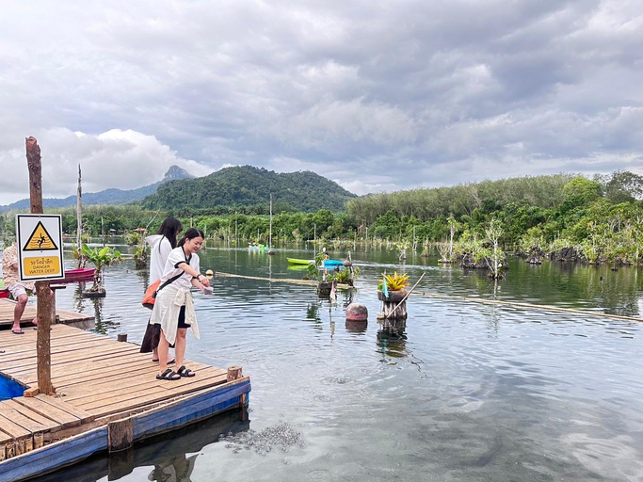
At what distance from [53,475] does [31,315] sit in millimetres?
6696

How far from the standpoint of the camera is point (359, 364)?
9463mm

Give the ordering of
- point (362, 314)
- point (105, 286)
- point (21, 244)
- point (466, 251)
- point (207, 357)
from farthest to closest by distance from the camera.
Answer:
point (466, 251)
point (105, 286)
point (362, 314)
point (207, 357)
point (21, 244)

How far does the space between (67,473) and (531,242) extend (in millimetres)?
52910

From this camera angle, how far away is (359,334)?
12.3 m

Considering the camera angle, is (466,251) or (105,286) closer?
(105,286)

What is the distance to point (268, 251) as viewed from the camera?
5727cm

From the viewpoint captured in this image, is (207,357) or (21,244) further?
(207,357)

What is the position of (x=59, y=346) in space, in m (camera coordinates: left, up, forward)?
(4.62, -1.87, 8.17)

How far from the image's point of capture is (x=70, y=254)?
1807 inches

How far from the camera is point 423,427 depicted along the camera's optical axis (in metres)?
6.50

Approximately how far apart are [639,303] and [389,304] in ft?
40.7

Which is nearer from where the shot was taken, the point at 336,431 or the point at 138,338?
the point at 336,431

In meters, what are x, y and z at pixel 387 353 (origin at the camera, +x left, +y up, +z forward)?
(-1.49, -2.54, 10.40)

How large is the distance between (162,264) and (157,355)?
5.66 ft

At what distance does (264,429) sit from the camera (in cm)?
633

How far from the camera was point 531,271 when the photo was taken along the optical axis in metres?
34.4

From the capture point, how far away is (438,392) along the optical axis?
796 centimetres

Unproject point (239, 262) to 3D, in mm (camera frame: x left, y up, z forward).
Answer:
(7196, -1871, 40584)

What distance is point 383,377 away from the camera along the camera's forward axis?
8.73 meters

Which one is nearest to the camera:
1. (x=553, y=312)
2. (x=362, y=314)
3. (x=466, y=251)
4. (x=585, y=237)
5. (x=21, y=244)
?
(x=21, y=244)

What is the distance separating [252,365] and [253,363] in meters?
0.13

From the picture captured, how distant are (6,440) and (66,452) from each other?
1.99 feet
